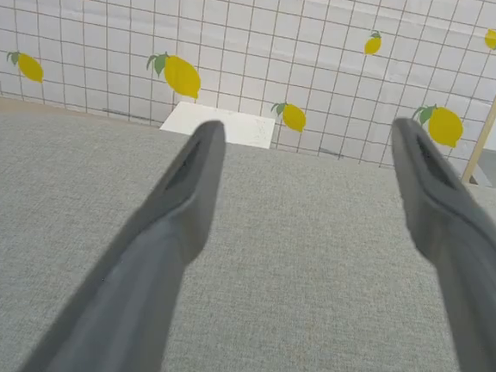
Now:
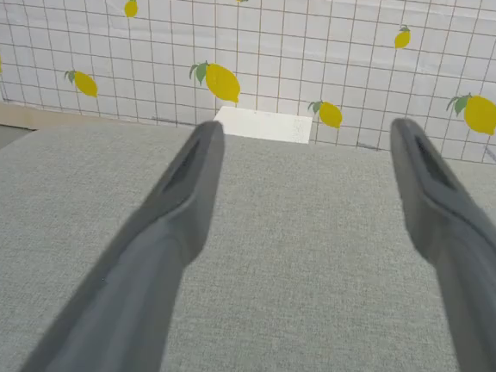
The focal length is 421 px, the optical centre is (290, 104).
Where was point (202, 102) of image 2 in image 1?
[159, 96]
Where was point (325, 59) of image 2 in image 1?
[292, 60]
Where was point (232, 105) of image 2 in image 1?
[190, 101]
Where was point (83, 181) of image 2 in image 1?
[12, 181]
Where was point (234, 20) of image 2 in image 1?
[199, 11]
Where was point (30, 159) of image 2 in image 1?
out of view
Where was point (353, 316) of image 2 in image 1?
[322, 357]
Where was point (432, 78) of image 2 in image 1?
[400, 87]
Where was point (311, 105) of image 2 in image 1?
[274, 106]
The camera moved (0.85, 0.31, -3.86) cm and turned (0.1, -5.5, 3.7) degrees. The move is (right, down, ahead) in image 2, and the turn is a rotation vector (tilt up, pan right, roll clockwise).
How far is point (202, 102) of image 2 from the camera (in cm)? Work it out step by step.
In image 1: (159, 96)
Lens distortion: small
Corrected for the turn = (159, 96) rotated by (-0.1, 5.5, -3.7) degrees = (202, 104)
Parallax in y = 104 − 102 = 2 px, too small to triangulate
Depth ≈ 103.0 cm
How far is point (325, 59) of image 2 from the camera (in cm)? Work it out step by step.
In image 1: (292, 60)
Lens distortion: small
Corrected for the turn = (292, 60) rotated by (-0.1, 5.5, -3.7) degrees = (330, 59)
Parallax in x = 330 − 325 = 5 px, too small to triangulate
Depth ≈ 94.0 cm
